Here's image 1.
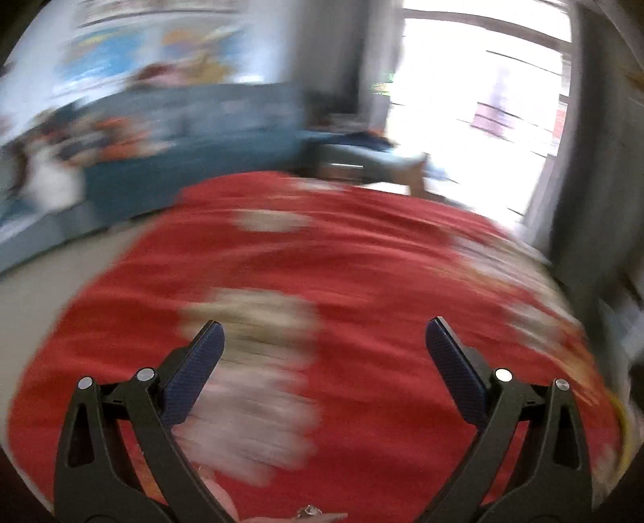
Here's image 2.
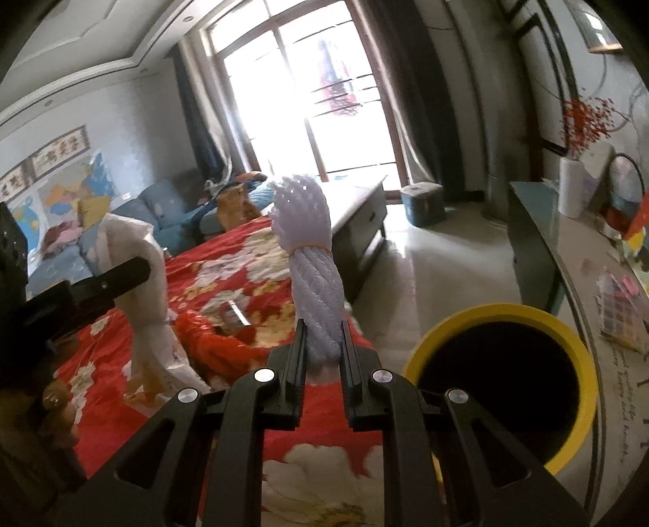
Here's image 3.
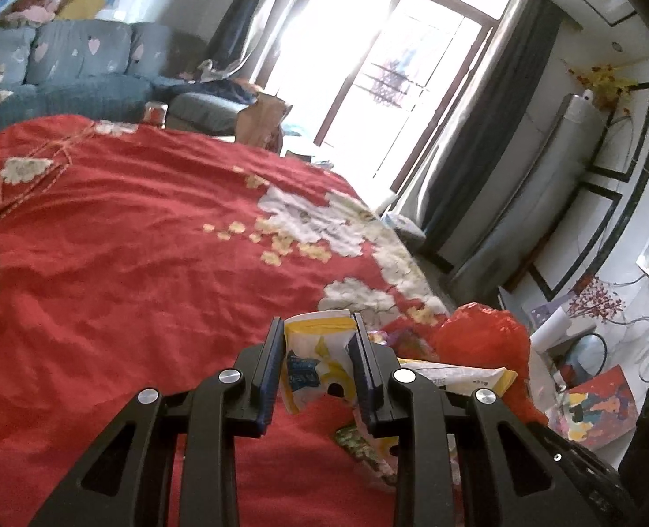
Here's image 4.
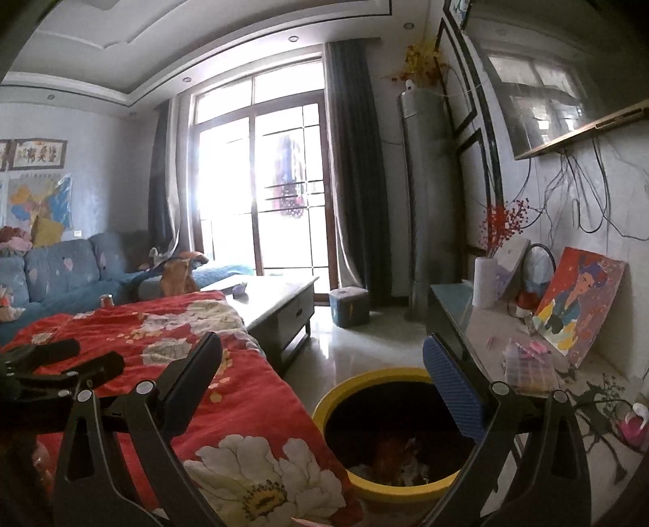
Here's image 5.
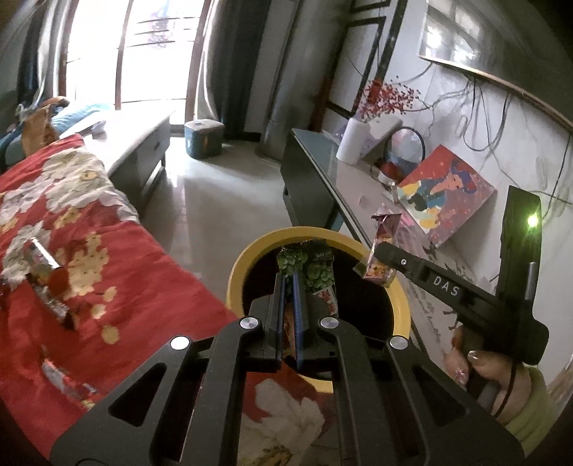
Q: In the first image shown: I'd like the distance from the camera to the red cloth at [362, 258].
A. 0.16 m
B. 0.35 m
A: B.
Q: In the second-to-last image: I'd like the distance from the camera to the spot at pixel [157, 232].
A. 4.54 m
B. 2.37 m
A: B.
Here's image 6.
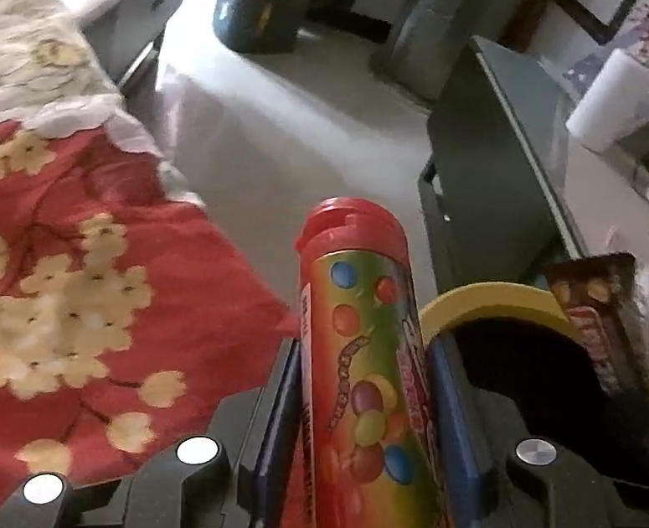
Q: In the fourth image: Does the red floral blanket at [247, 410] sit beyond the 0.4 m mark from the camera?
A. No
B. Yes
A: A.
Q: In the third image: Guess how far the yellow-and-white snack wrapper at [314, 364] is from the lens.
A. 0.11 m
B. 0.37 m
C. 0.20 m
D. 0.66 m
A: A.
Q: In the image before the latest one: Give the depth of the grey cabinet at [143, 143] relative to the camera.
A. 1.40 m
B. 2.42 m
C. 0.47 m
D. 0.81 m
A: D.
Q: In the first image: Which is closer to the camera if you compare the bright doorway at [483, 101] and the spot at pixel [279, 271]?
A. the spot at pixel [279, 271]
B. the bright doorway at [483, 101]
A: A.
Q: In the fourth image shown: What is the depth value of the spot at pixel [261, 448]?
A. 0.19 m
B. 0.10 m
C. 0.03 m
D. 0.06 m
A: A.
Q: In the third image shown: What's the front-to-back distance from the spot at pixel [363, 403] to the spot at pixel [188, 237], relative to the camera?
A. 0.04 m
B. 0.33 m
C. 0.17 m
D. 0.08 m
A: C.
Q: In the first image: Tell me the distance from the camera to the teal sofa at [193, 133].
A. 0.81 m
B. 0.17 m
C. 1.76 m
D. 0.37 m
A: C.
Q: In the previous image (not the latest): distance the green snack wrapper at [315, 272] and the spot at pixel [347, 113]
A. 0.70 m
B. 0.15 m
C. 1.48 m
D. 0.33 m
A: C.
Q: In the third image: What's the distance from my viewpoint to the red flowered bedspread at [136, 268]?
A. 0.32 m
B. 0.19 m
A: B.
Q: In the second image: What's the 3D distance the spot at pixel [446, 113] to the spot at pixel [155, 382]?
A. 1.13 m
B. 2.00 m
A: B.
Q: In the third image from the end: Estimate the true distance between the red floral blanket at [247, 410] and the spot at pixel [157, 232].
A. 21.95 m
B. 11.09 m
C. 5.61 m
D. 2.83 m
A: D.
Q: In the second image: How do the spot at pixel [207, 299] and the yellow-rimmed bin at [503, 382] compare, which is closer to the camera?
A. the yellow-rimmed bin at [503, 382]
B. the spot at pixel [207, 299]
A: A.
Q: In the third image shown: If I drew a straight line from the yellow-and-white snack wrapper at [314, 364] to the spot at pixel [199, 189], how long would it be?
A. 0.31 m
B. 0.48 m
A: A.
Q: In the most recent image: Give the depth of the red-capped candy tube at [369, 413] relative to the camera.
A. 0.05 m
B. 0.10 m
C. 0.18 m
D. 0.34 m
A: B.
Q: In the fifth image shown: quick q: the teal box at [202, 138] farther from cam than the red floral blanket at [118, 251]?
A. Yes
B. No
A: A.
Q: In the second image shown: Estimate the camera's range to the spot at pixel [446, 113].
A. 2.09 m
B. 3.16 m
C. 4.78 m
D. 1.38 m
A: D.
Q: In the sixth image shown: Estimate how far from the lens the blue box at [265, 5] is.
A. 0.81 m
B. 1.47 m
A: B.
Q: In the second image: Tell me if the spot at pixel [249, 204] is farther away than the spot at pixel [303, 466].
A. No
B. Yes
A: B.
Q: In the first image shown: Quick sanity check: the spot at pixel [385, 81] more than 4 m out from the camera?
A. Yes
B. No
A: B.
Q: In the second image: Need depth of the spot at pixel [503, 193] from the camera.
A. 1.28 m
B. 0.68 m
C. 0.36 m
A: A.
